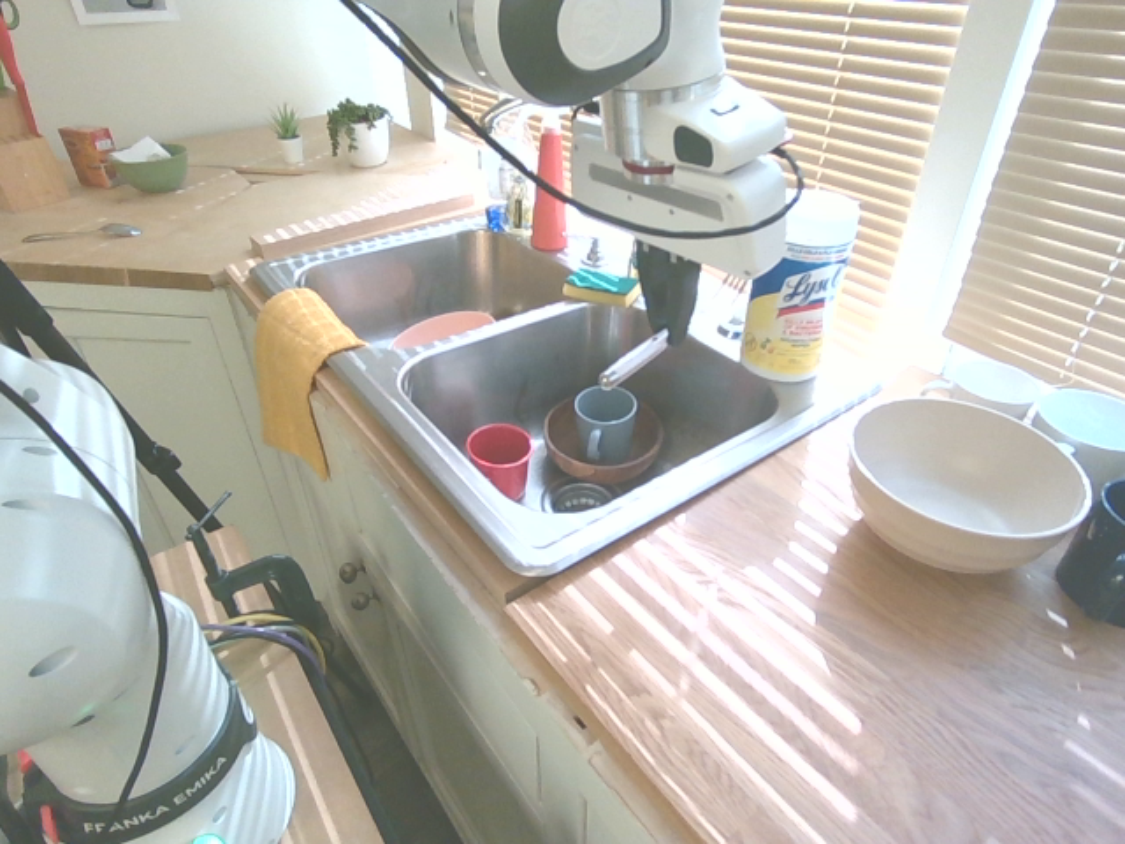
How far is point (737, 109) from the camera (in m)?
0.441
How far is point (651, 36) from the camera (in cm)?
38.8
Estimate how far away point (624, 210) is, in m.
0.550
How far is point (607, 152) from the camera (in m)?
0.532
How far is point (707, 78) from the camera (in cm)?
44.4
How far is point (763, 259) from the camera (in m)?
0.473
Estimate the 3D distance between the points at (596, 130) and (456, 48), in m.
0.149
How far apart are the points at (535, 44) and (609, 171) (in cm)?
18.8
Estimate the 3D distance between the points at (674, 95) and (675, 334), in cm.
20.5
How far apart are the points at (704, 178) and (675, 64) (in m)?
0.071
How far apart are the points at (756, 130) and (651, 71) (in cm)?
7.6
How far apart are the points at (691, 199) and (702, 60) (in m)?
0.089
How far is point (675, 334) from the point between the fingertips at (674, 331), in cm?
1.7
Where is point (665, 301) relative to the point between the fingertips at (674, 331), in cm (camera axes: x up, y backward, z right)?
2.3, 2.2, -1.1
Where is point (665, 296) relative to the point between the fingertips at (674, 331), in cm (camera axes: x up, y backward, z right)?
2.6, 2.5, -1.1
